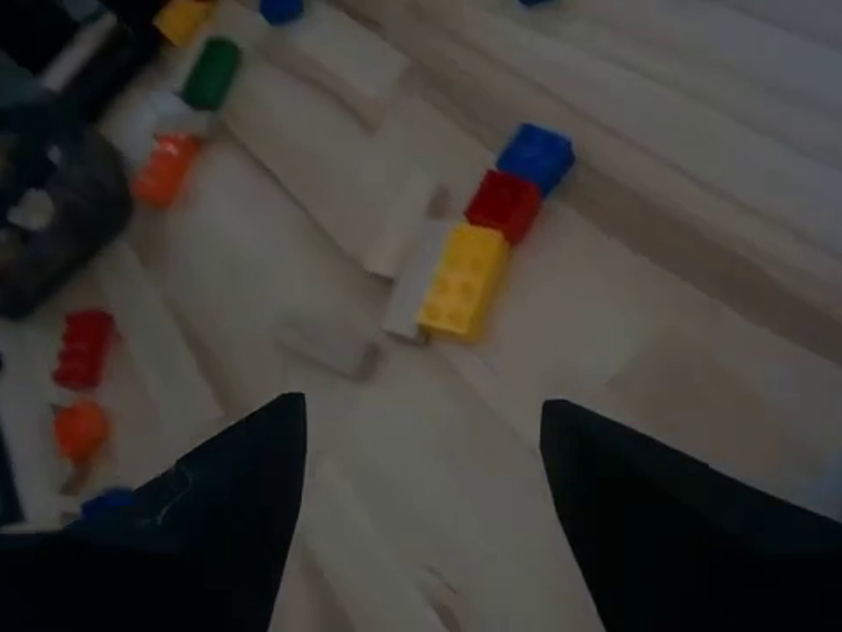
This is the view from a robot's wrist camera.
If a robot that mixes up left and right were told to grab the one on the right in this view, which of the green brick located at (218, 62) or the blue brick located at (537, 157) would it grab? Format: JSON Answer: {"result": "the green brick"}
If the camera rolled a half turn around its lens axis, which side of the image would the green brick located at (218, 62) be on, left or right? Format: JSON Answer: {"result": "right"}
Which of the blue brick located at (537, 157) or the green brick located at (218, 62) would a wiper moving upward from the image's bottom border reach sooner? Format: JSON Answer: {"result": "the blue brick"}
Is it false that the green brick located at (218, 62) is closer to the camera than the blue brick located at (537, 157)? Format: JSON Answer: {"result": "yes"}
